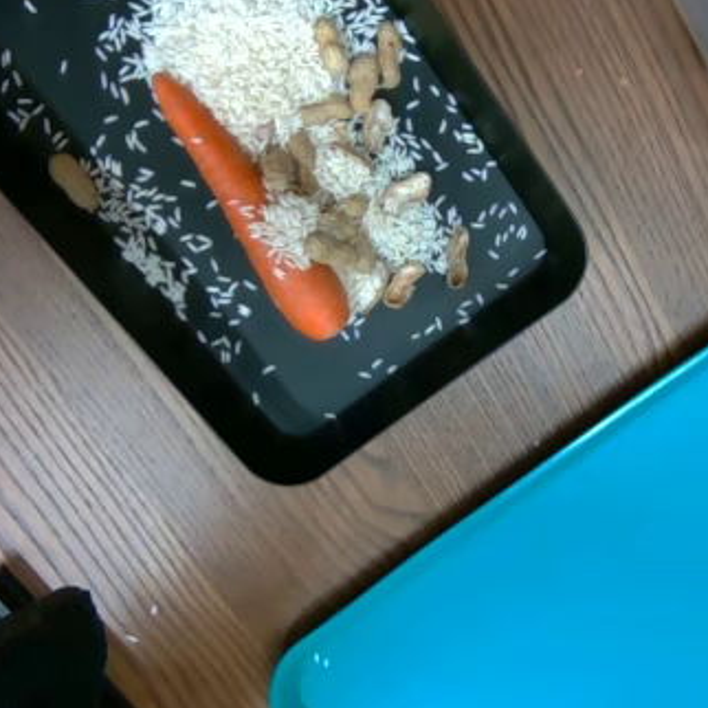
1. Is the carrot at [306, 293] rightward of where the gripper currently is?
no
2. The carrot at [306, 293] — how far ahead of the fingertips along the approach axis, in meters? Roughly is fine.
Approx. 0.24 meters.
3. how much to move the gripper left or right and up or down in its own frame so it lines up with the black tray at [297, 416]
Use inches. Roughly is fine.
Go 3 inches to the left and 4 inches down.
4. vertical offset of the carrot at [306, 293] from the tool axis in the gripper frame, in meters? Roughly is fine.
The up/down offset of the carrot at [306, 293] from the tool axis, in the gripper's frame, is 0.04 meters down.
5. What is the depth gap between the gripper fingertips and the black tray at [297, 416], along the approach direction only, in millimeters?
The black tray at [297, 416]: 248 millimeters.
